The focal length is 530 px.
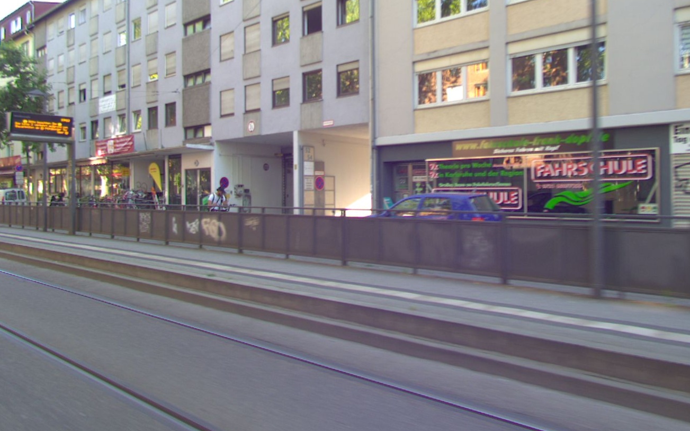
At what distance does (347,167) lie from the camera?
25.0 meters

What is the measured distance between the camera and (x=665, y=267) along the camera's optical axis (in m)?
5.84

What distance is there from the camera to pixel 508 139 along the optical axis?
53.3 feet

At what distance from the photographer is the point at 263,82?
23896mm

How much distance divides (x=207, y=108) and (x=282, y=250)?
61.9 feet

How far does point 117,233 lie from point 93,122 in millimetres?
25401

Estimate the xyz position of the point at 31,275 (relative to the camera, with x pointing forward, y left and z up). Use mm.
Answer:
(10157, 5997, -1095)

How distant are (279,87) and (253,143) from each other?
4714 mm

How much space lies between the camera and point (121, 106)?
33115 mm

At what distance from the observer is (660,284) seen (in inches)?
230

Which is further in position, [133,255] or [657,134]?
[657,134]

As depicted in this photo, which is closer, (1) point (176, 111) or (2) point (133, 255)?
(2) point (133, 255)

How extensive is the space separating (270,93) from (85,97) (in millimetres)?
20016

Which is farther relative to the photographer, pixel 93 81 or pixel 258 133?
pixel 93 81

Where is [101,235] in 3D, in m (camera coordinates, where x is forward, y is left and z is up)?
(14.83, 6.83, -0.55)

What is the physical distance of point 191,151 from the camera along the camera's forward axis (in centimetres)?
2612

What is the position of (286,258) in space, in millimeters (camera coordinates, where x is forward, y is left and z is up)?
(10542, 1166, -814)

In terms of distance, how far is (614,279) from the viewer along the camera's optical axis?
20.2 ft

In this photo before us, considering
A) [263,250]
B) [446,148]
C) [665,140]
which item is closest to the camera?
[263,250]

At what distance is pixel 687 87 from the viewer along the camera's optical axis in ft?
43.0

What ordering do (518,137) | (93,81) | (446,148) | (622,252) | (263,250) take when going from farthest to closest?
1. (93,81)
2. (446,148)
3. (518,137)
4. (263,250)
5. (622,252)

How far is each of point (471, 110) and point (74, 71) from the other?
32587 millimetres

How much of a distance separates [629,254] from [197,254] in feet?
26.4
